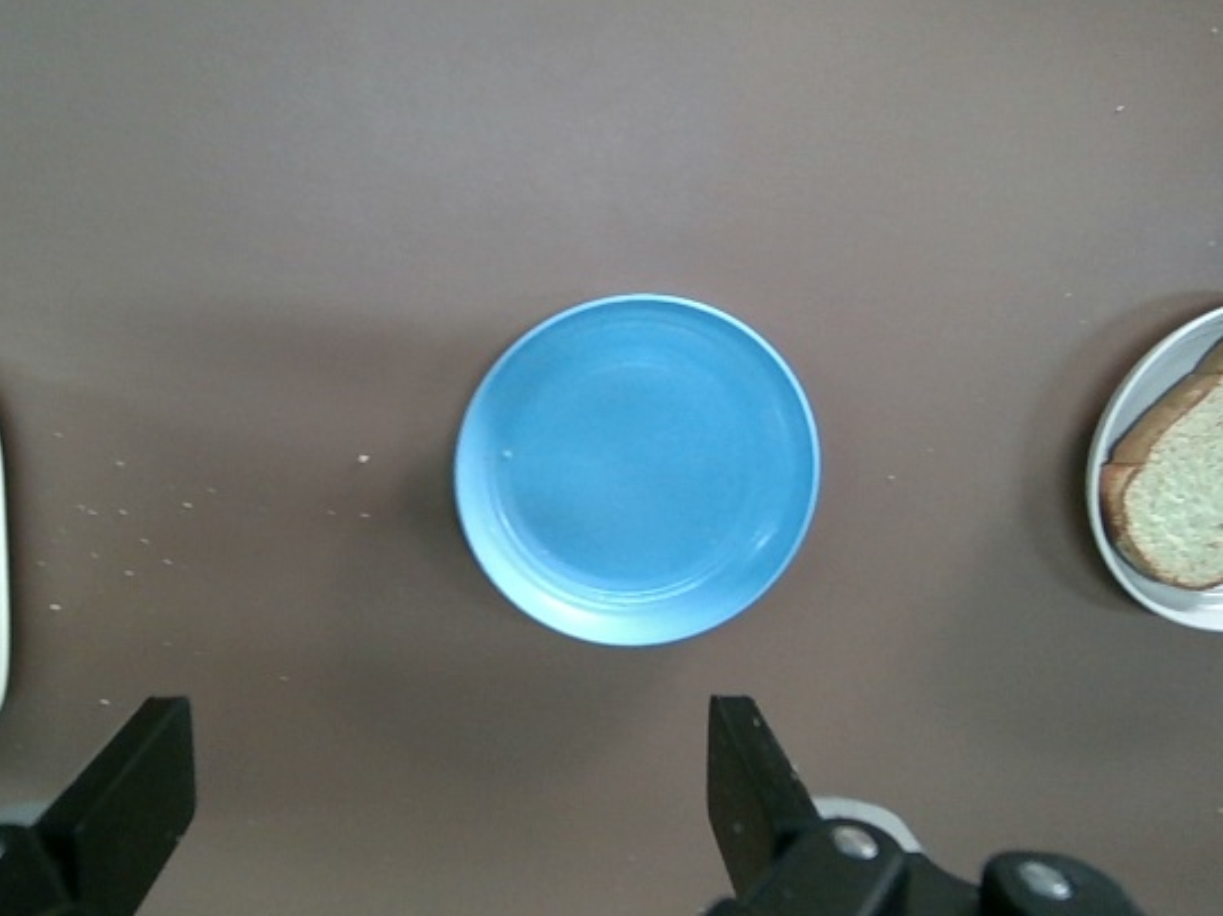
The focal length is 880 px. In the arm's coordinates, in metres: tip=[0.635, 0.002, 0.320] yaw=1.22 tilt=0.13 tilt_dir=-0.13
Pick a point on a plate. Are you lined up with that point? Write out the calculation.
Plate: at (639, 454)
Spot straight below the gripper: (471, 370)
Offset right in the image ≈ 0.093 m
Offset up in the image ≈ -0.050 m
Image right, in the arm's axes = (cos(yaw), sin(yaw)) = (cos(1.22), sin(1.22)) = (0.344, 0.939)
Image up, in the arm's axes = (-sin(yaw), cos(yaw)) = (-0.939, 0.344)
Move = offset right · image right + offset up · image up = 0.093 · (0.344, 0.939) + (-0.050) · (-0.939, 0.344) = (0.079, 0.070) m
Goal = tip + move = (0.635, 0.002) + (0.079, 0.070) = (0.714, 0.072) m
Length of the move = √(0.079² + 0.070²) = 0.106 m
Lined up (within 0.02 m)? 0.106 ≥ 0.02, so no
